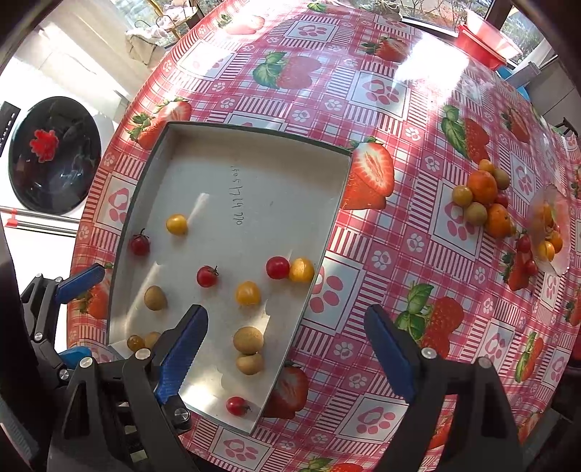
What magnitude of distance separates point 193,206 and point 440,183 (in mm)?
273

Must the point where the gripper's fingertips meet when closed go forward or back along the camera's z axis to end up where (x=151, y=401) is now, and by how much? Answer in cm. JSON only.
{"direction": "back", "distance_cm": 8.1}

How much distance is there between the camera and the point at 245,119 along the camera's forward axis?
230 millimetres

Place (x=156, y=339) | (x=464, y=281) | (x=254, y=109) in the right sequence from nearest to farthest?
(x=464, y=281)
(x=156, y=339)
(x=254, y=109)

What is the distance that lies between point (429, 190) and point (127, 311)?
38.9cm

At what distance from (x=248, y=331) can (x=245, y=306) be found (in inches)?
1.06

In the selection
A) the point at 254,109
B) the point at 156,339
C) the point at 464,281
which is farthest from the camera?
the point at 254,109

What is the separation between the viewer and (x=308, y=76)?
0.733ft

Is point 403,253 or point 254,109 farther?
point 254,109

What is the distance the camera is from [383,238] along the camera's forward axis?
0.656 feet

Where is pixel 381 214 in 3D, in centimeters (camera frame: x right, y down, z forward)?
(9.4, -3.3, 20.2)

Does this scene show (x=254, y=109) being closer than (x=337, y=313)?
No

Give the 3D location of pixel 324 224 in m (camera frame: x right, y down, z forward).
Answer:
(0.036, -0.022, 0.203)

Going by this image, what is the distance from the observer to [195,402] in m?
0.185

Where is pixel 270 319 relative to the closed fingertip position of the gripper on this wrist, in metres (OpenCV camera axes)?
(-0.015, 0.031, 0.076)

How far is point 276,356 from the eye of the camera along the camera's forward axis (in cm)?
20.2

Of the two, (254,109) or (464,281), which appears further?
(254,109)

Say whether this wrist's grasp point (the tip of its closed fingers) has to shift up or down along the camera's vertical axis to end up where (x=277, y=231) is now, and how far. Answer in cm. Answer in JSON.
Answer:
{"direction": "up", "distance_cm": 5.2}

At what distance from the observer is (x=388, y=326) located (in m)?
0.091

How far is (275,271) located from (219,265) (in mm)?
61

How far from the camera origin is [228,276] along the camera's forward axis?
21.3 centimetres

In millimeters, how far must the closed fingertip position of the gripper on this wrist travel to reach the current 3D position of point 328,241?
77

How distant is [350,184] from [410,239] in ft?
0.266

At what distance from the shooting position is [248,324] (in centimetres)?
20.8

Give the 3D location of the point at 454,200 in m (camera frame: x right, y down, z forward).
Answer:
(0.182, -0.050, 0.185)

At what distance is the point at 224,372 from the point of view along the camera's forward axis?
20.9cm

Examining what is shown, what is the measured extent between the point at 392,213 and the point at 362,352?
0.141m
